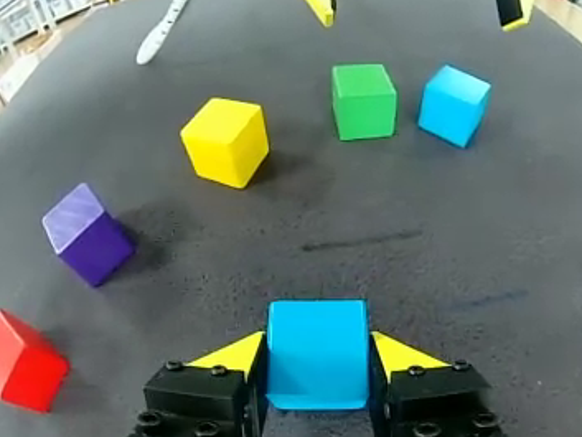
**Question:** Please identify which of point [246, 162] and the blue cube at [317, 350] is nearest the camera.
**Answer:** blue cube at [317, 350]

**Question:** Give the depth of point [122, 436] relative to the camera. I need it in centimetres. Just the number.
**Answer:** 10.6

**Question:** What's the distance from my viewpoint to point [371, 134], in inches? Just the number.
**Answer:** 7.1

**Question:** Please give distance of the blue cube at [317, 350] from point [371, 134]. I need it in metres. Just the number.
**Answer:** 0.126

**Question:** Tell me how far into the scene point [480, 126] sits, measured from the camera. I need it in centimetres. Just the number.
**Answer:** 18.3

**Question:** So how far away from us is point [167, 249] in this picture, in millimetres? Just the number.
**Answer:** 156

